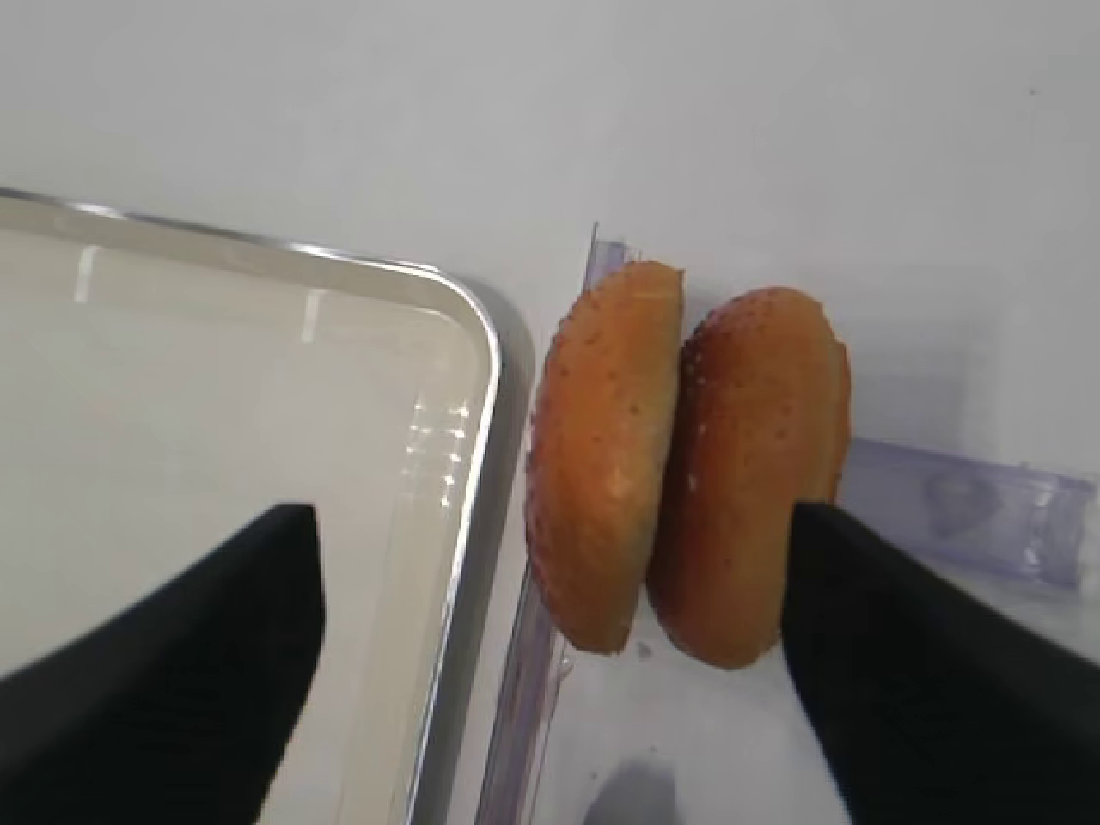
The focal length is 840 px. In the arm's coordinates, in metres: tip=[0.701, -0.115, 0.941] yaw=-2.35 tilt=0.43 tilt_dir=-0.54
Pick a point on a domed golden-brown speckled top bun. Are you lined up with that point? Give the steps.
Domed golden-brown speckled top bun: pixel (605, 403)
Going straight down, the gripper lands at: (574, 520)
Gap right in the picture: about 0.006 m
Gap up in the picture: about 0.024 m
Picture right, in the arm's axes = (cos(yaw), sin(yaw)) = (cos(-2.35), sin(-2.35)) = (-0.703, -0.711)
Picture up, in the arm's axes = (-sin(yaw), cos(yaw)) = (0.711, -0.703)
Move = gap right * picture right + gap up * picture up = 0.006 * (-0.703, -0.711) + 0.024 * (0.711, -0.703) = (0.013, -0.021) m
New position = tip + move = (0.701, -0.115) + (0.013, -0.021) = (0.714, -0.136) m
Length of the move = sqrt(0.013^2 + (-0.021)^2) = 0.025 m
Lined up (within 0.02 m)? 0.025 >= 0.02, so no
